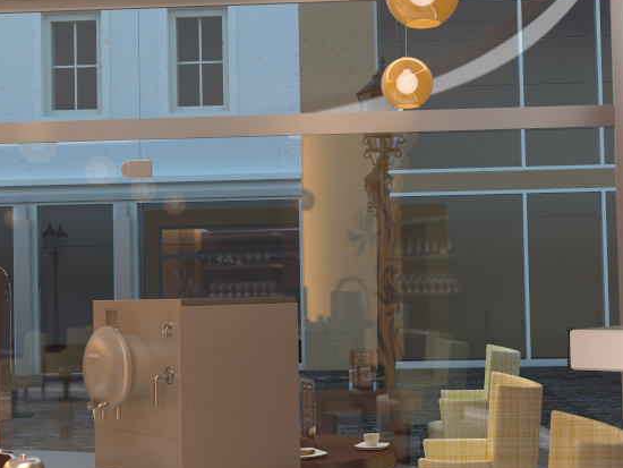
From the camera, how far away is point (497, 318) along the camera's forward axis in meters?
6.64

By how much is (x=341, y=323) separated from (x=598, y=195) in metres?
1.90

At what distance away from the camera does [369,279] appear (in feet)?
22.0

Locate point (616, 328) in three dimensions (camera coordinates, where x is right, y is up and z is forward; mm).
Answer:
(274, -85, 898)

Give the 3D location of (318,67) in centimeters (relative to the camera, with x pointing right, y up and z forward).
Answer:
(5, 112, 680)

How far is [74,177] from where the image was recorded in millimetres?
6861

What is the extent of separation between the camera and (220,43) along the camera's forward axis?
6852 mm

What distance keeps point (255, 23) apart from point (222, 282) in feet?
5.81

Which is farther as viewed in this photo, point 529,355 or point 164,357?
point 529,355

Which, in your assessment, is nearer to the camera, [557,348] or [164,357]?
[164,357]

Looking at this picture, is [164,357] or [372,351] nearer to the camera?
[164,357]

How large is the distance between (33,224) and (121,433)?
540cm

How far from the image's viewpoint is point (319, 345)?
6.70 metres

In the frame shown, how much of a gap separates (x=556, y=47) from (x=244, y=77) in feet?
6.90

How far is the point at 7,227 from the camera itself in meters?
6.87

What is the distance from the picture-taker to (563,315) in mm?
6608

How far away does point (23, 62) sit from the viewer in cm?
693

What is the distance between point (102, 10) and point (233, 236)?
179 centimetres

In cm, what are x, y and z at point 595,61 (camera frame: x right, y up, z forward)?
(189, 114, 669)

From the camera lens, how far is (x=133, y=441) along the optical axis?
1678 mm

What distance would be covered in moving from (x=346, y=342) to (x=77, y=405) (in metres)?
1.86
